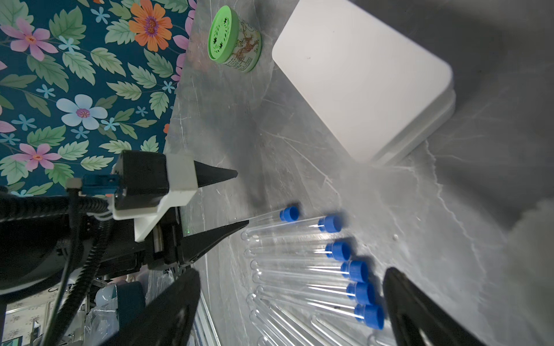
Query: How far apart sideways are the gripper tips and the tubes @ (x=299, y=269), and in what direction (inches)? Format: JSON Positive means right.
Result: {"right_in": 0.5}
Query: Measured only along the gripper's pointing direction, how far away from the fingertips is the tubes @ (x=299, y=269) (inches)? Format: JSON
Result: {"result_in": 3.3}
